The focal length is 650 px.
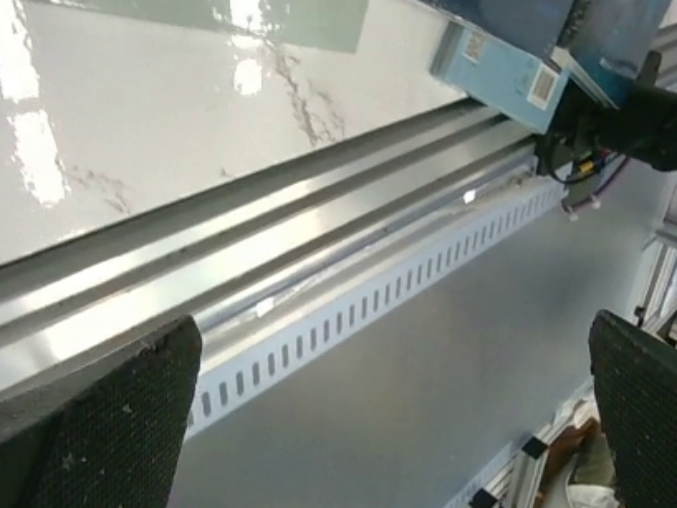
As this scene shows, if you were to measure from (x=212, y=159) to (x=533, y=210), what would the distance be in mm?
337

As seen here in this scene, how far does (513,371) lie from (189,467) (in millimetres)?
416

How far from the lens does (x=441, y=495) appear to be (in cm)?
68.9

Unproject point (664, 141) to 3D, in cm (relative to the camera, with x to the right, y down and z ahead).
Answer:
(25.7, -8.9, 48.8)

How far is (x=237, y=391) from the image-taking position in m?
0.375

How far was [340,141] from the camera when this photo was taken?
350mm

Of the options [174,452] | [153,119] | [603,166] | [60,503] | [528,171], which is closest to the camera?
[60,503]

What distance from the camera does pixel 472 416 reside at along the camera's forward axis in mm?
654

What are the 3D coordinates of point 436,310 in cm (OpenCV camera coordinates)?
(7.6, 4.4, 50.0)

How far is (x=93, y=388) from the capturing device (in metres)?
0.102

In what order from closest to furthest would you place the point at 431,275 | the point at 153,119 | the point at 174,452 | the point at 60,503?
the point at 60,503, the point at 174,452, the point at 153,119, the point at 431,275

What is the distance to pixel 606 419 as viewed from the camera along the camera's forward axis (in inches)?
5.07

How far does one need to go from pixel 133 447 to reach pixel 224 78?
0.654 feet

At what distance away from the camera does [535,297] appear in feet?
2.104

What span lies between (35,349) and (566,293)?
570 mm

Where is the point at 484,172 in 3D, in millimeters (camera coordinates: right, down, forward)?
(106, -59, 464)

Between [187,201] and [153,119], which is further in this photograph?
[187,201]

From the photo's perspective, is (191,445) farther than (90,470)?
Yes

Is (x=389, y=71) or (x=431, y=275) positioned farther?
(x=431, y=275)

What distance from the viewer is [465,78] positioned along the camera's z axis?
381 millimetres

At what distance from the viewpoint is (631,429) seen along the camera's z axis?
115 mm

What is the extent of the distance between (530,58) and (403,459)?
0.358 meters

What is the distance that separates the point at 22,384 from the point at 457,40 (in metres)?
0.277
